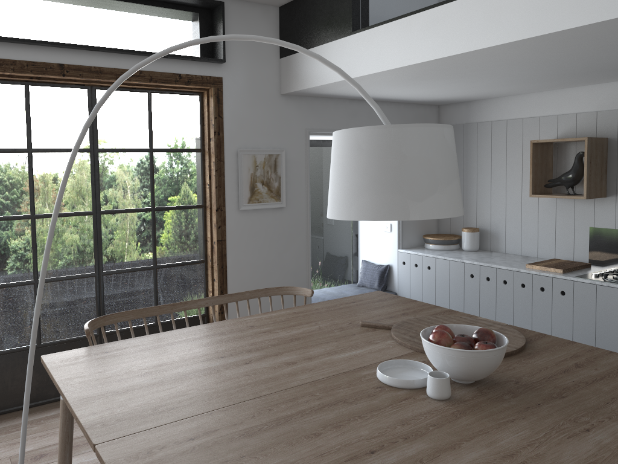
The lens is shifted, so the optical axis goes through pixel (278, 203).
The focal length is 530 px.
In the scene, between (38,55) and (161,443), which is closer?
(161,443)

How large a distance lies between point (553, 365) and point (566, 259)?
254cm

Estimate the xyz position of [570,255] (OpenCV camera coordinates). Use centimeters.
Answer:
(237, 42, 432)

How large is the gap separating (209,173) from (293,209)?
2.63 ft

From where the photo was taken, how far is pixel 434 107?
533cm

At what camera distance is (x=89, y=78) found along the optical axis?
11.5 feet

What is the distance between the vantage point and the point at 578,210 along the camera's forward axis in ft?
13.9

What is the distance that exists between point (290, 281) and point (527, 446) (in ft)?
9.86

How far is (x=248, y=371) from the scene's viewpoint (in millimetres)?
2140

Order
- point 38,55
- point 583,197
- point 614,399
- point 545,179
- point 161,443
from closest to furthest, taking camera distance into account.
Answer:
point 161,443 → point 614,399 → point 38,55 → point 583,197 → point 545,179

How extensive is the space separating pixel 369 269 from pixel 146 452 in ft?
13.3

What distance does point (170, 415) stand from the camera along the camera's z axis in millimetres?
1765

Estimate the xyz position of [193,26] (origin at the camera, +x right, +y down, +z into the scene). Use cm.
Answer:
(-64, -133, 403)

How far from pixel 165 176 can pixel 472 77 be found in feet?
7.51

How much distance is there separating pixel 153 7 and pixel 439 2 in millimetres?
2025

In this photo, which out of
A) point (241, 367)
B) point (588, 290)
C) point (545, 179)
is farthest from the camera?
point (545, 179)

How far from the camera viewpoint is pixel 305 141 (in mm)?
4487

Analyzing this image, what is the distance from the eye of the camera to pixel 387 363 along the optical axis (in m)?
2.13

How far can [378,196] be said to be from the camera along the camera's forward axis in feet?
5.27

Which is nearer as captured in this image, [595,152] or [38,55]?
[38,55]

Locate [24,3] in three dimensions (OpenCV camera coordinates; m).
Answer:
(-1.62, -1.27, 3.39)

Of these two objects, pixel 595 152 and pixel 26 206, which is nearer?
pixel 26 206

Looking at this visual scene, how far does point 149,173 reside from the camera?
3917 millimetres
